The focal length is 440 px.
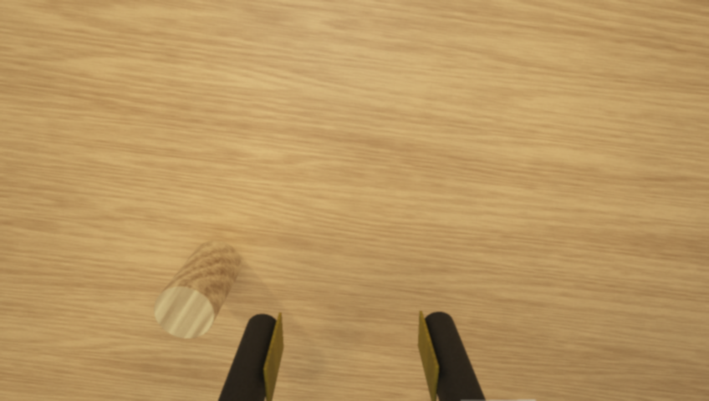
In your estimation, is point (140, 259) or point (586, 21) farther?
point (140, 259)

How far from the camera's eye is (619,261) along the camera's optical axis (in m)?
0.266

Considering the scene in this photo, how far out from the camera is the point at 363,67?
230 millimetres

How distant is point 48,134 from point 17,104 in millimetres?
21

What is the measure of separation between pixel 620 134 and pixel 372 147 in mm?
136

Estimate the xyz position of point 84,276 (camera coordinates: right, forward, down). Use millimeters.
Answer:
(-166, 271, 46)

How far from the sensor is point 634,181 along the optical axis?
250 millimetres

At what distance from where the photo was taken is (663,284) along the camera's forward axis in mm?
271

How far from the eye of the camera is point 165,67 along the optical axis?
0.231m

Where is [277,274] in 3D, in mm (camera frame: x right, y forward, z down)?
(-47, 270, 45)

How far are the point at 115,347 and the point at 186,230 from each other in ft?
0.328

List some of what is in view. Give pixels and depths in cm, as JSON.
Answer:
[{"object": "cylinder", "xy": [198, 290], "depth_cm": 21.3}]

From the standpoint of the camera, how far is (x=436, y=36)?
0.225 m

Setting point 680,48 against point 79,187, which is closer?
point 680,48

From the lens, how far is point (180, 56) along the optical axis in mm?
229

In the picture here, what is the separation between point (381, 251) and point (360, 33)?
0.123 meters

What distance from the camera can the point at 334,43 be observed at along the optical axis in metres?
0.227
